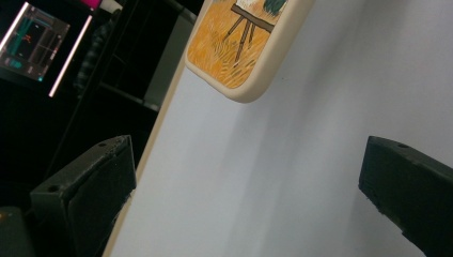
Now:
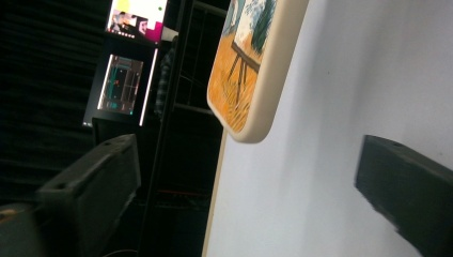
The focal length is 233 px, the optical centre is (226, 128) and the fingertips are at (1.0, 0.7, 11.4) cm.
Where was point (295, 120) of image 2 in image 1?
[243, 114]
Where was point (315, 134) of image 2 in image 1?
[262, 128]
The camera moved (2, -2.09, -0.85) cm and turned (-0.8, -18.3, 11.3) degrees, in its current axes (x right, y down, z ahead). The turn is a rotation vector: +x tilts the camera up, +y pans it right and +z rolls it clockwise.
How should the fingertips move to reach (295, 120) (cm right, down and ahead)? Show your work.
Same point in image 1: (243, 114)
Lens distortion: small
With the camera's turn undone = (243, 114) rotated by (0.8, 18.3, -11.3) degrees = (318, 98)
Disparity in x = 318 - 295 = 23 px
Pixels from centre = 318 - 226 = 92 px
Depth = (focal length * move right - pixels from centre * move ahead) / disparity = (233 * 2 - 92 * (-0.85)) / 23 = (466 - (-78.2)) / 23 = 544.2 / 23 = 23.7 cm
Right of the camera = (x - centre x) * depth / focal length = (295 - 226) * 23.7 / 233 = 7.0 cm
Down from the camera = (y - centre y) * depth / focal length = (120 - 128) * 23.7 / 233 = -0.8 cm
From the fingertips = (right, down, depth) - fingertips = (7.0, -0.8, 23.7) - (1.0, 0.7, 11.4) = (6.0, -1.5, 12.3) cm
Between the fingers? no
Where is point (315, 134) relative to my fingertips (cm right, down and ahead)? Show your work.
Same point in image 1: (262, 128)
Lens distortion: small
With the camera's turn undone = (262, 128) rotated by (0.8, 18.3, -11.3) degrees = (343, 109)
Disparity in x = 343 - 315 = 28 px
Pixels from centre = 343 - 226 = 117 px
Depth = (focal length * move right - pixels from centre * move ahead) / disparity = (233 * 2 - 117 * (-0.85)) / 28 = (466 - (-99.45)) / 28 = 565.45 / 28 = 20.2 cm
Right of the camera = (x - centre x) * depth / focal length = (315 - 226) * 20.2 / 233 = 7.7 cm
Down from the camera = (y - centre y) * depth / focal length = (134 - 128) * 20.2 / 233 = 0.5 cm
From the fingertips = (right, down, depth) - fingertips = (7.7, 0.5, 20.2) - (1.0, 0.7, 11.4) = (6.7, -0.2, 8.8) cm
Between the fingers? no
